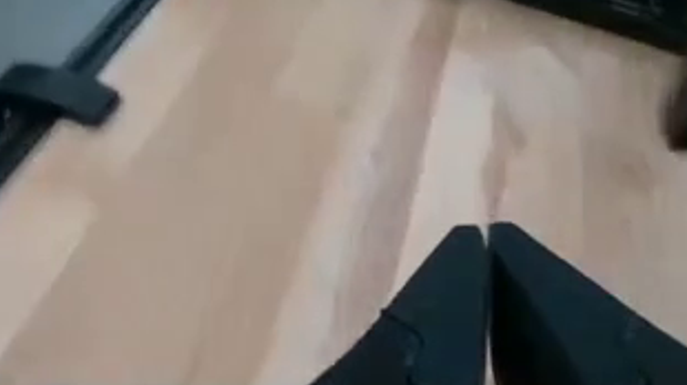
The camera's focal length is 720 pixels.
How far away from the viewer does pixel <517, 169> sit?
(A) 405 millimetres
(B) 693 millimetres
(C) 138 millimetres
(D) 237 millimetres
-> A
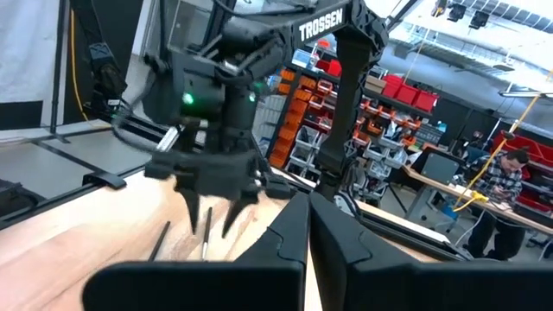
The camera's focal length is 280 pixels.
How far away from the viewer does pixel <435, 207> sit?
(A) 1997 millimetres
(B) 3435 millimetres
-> B
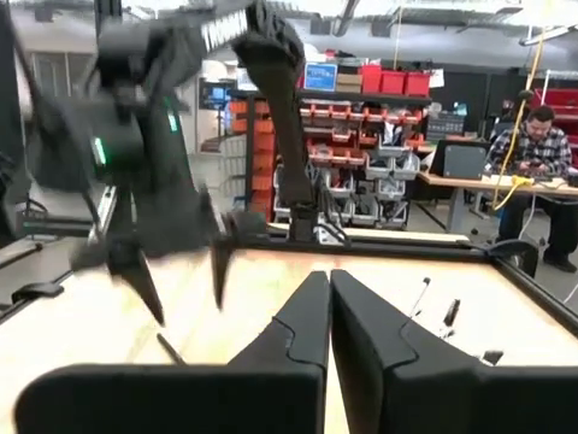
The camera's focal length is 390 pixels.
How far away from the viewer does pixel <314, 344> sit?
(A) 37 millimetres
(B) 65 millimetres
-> B
